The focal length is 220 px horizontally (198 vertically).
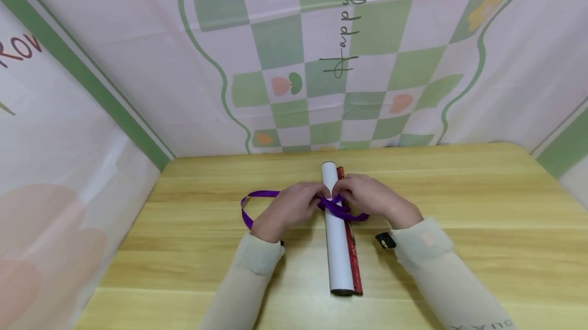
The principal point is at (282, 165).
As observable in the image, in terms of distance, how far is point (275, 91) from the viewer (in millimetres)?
473

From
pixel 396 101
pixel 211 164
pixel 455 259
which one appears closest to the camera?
pixel 455 259

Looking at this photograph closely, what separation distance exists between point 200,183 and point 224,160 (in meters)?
0.113

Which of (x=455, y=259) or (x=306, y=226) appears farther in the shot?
(x=306, y=226)

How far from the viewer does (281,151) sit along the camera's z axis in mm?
672

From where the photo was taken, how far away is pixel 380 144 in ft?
2.075

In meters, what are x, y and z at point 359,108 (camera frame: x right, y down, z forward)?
(0.179, -0.148, 0.513)

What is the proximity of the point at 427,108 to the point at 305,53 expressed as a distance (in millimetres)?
333

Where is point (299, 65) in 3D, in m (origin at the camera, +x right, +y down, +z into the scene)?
(0.032, -0.217, 0.429)

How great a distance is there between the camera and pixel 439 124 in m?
0.555

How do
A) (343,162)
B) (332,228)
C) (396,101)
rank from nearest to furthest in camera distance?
(332,228) → (396,101) → (343,162)

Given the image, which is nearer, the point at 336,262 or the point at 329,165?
the point at 336,262

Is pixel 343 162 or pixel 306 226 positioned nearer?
pixel 306 226

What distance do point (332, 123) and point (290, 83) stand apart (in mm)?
171

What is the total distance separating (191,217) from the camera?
1.813 ft

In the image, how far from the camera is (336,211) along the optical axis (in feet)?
1.535

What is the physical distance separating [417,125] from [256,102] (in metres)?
0.416

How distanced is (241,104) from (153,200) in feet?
1.234

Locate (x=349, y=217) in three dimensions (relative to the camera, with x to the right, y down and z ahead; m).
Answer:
(0.141, 0.126, 0.469)

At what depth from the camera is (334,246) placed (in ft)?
1.388

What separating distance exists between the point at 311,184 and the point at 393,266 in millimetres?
232

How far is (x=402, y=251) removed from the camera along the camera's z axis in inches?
13.56

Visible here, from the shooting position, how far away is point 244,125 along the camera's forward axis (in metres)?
0.568
